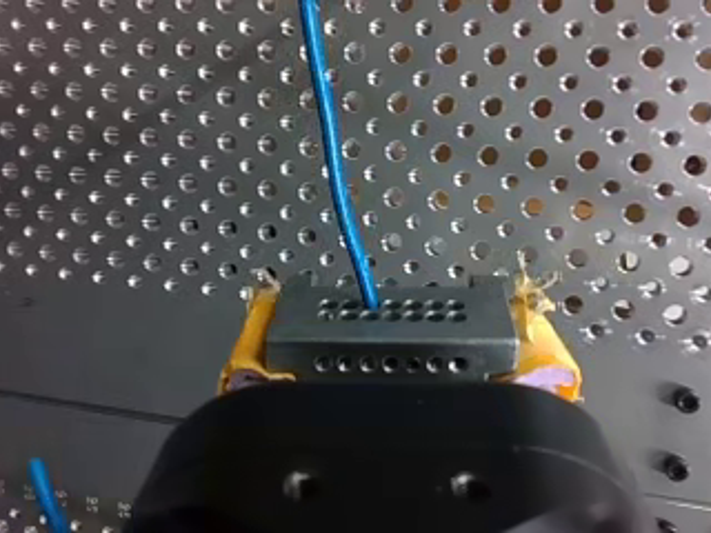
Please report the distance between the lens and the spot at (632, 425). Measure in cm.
27.6 centimeters or so.

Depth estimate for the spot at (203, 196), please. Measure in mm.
Roughly 317 millimeters from the viewpoint.

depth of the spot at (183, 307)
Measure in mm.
Looks like 330 millimeters.

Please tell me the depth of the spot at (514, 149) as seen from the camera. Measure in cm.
27.3 centimeters from the camera.

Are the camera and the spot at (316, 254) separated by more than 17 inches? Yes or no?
No

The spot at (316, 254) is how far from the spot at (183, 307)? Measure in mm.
About 75 millimeters apart.

